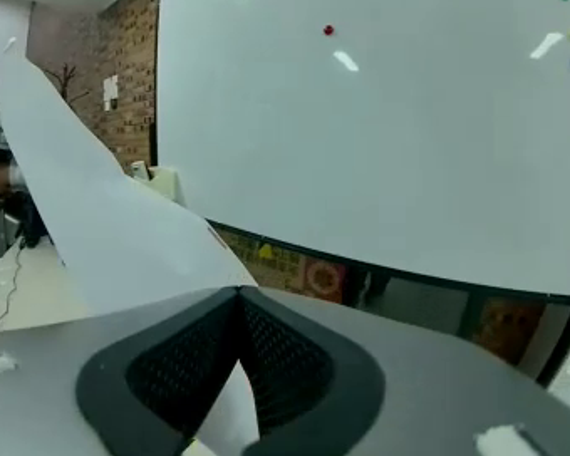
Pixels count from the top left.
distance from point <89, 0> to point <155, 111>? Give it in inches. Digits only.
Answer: 91.3
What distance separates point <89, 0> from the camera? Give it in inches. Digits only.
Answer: 54.0
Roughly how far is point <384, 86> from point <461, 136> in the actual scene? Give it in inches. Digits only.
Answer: 6.1
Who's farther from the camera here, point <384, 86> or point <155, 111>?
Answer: point <155, 111>
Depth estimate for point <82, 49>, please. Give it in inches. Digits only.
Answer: 75.2
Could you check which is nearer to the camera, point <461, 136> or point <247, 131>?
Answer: point <461, 136>
